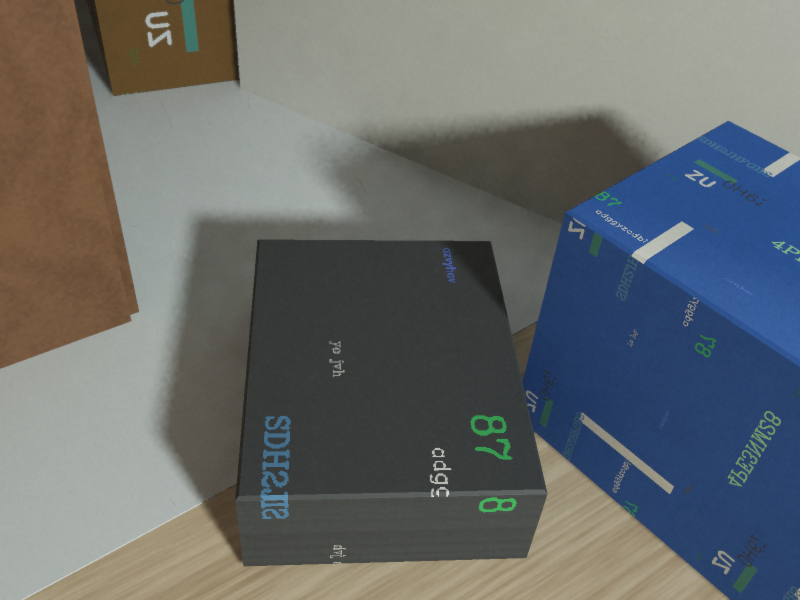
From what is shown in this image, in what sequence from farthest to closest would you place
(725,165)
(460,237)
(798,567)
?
(460,237) → (725,165) → (798,567)

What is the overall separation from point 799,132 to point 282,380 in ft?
0.539

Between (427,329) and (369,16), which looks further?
(369,16)

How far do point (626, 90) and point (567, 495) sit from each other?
12.8 cm

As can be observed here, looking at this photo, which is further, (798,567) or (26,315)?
(26,315)

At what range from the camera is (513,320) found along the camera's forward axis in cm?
27.2

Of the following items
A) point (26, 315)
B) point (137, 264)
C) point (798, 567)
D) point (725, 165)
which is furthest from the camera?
point (137, 264)

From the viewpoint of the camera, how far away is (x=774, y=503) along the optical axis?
0.182 metres

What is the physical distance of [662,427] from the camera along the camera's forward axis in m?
0.199

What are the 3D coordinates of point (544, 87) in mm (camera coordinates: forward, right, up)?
(282, 48, 71)

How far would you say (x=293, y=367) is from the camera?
8.35 inches

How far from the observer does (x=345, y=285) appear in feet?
0.771

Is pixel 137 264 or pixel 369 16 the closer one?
pixel 137 264

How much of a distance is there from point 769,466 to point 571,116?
0.144 meters

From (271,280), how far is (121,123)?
14.6 centimetres

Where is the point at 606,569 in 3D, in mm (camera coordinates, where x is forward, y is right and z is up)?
(211, 52, -68)

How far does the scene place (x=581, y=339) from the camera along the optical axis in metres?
0.207

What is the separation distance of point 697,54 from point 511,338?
10.3 cm

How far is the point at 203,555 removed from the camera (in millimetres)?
207

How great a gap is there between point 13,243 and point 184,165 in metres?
0.108

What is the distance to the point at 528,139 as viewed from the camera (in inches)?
11.71

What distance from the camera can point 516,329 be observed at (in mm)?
269

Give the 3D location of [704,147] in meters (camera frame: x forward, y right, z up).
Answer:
(0.215, 0.078, 0.039)
